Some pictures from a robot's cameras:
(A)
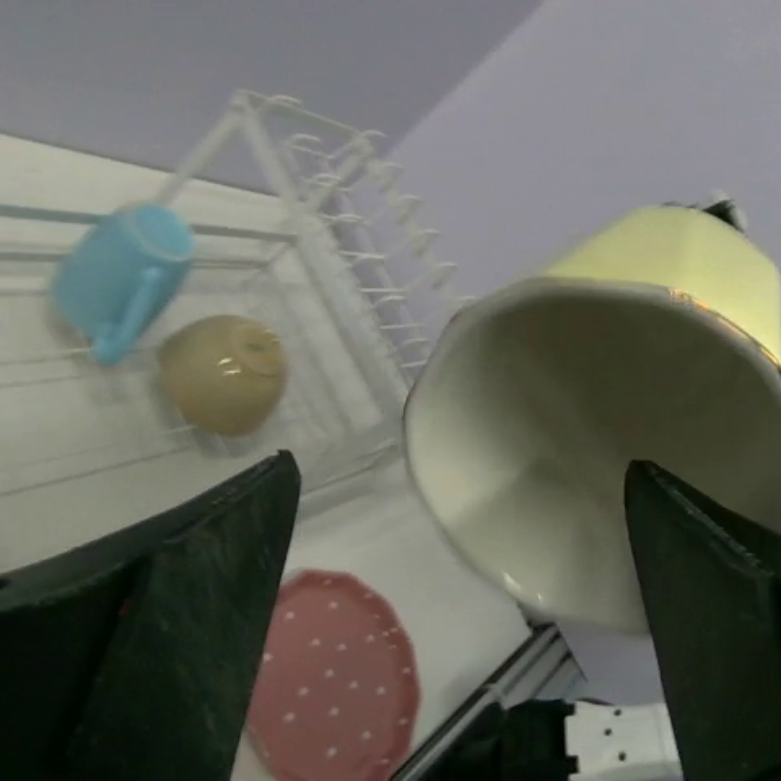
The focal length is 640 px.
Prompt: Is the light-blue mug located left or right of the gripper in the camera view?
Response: left

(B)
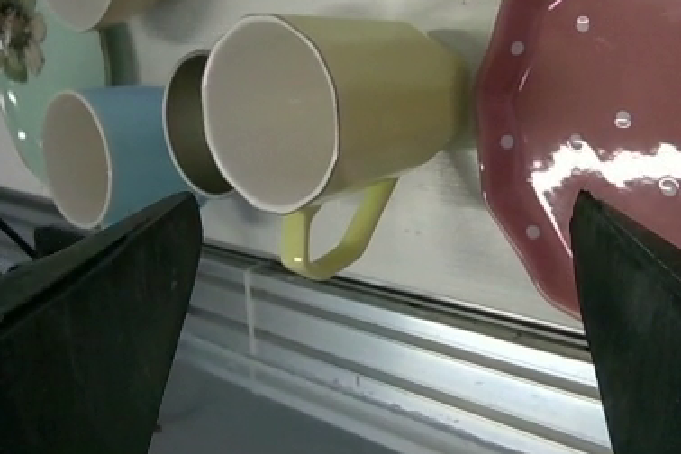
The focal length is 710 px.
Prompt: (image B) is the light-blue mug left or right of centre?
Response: left

